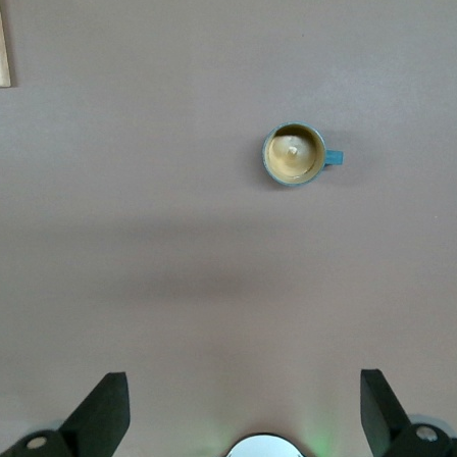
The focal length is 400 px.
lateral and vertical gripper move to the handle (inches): right 4, then up 5
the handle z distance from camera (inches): 21
